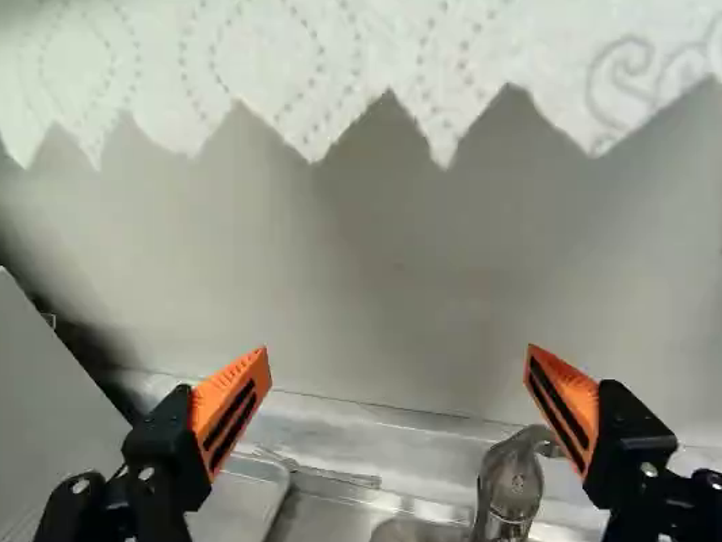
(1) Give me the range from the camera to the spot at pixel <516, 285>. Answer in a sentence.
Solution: The z-distance from the camera to the spot at pixel <516, 285> is 26.2 centimetres.
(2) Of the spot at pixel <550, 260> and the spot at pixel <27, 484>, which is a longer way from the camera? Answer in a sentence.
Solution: Seen from the camera, of the spot at pixel <550, 260> and the spot at pixel <27, 484> the further one is the spot at pixel <27, 484>.
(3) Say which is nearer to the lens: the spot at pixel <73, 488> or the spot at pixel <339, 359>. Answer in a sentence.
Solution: For the spot at pixel <73, 488> versus the spot at pixel <339, 359>, closer to the camera is the spot at pixel <73, 488>.
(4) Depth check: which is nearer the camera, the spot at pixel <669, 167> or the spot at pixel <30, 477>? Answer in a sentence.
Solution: Measured from the camera, the closer of the spot at pixel <669, 167> and the spot at pixel <30, 477> is the spot at pixel <669, 167>.
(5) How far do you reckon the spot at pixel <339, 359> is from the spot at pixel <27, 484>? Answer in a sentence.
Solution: Taking depth into account, the spot at pixel <339, 359> and the spot at pixel <27, 484> are 34.6 centimetres apart.
